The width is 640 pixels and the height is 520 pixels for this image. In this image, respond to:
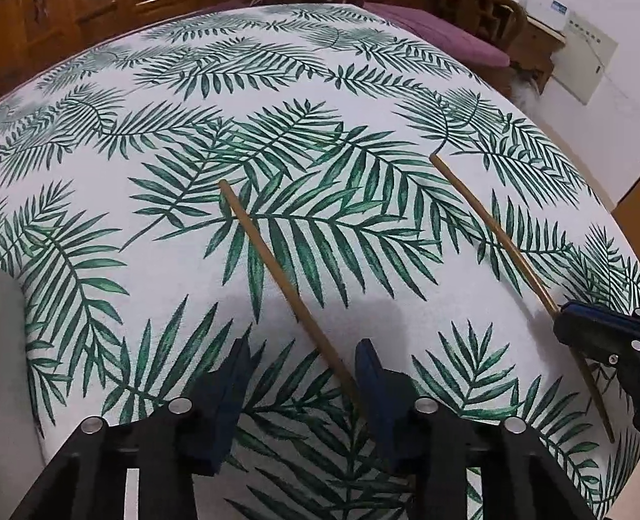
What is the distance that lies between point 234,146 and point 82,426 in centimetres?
18.5

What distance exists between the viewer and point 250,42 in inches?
12.16

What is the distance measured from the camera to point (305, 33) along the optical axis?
339mm

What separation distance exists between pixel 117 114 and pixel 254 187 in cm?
17.9

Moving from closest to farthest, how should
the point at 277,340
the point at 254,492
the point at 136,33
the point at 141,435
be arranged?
the point at 141,435, the point at 254,492, the point at 277,340, the point at 136,33

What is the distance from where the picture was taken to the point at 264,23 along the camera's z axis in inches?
14.07

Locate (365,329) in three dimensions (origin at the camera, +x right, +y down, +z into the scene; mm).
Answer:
(21, 32, 137)

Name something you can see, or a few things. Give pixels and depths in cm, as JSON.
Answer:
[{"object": "leaf-print tablecloth", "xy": [184, 280], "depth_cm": 14.1}]

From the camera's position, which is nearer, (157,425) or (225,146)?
(157,425)

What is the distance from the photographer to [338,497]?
0.320 feet

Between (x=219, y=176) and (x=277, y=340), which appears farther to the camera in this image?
(x=219, y=176)

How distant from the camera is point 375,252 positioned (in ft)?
0.524

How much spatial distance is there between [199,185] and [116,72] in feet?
0.921

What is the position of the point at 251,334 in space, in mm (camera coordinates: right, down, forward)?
(-30, 33, 131)

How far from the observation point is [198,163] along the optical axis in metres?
0.184

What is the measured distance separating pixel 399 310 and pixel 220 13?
1.907ft

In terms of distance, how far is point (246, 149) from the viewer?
19.3cm

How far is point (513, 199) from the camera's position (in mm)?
197
